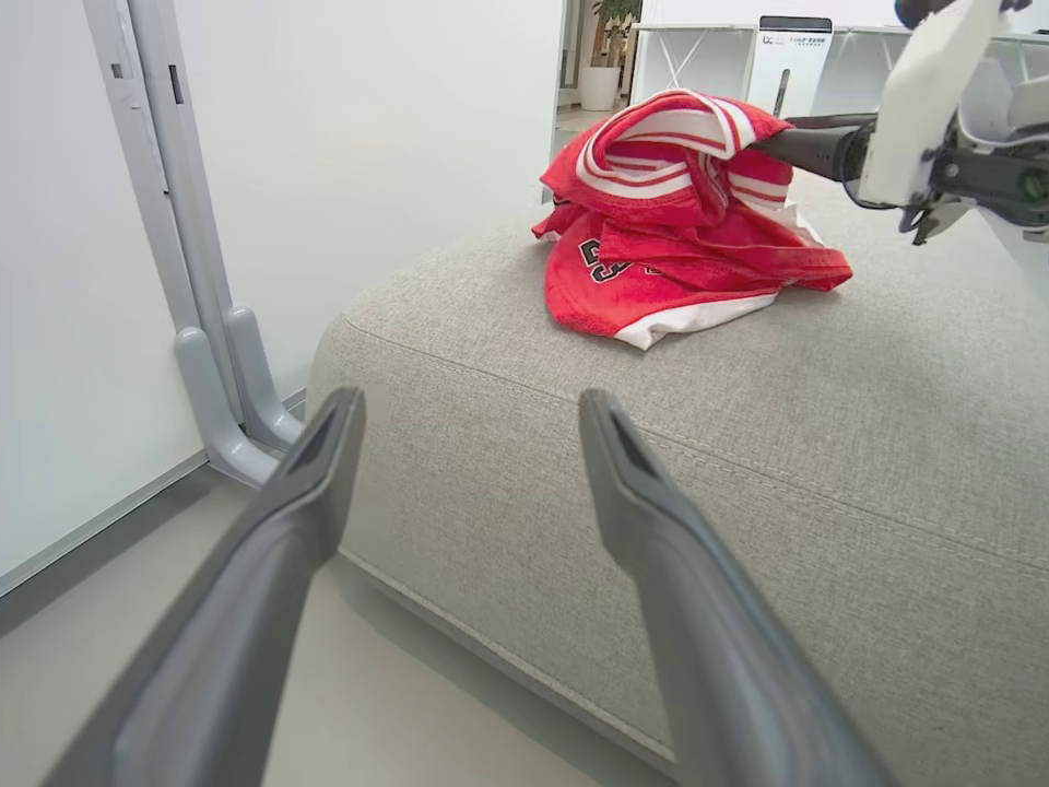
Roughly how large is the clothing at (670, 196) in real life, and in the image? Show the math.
Real size ≈ 13.9 cm
Edges: (641, 104), (711, 326)
Size in pixels = sqrt((711 - 641)^2 + (326 - 104)^2) = 233 px
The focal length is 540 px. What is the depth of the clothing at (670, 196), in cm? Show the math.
Depth = focal length * real size / size in pixels = 540 * 13.9 / 233 = 32.2 cm
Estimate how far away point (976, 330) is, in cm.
33.5
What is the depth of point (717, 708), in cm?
5.6
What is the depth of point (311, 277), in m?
0.739
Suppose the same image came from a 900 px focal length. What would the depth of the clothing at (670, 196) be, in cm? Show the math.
Depth = focal length * real size / size in pixels = 900 * 13.9 / 233 = 53.7 cm
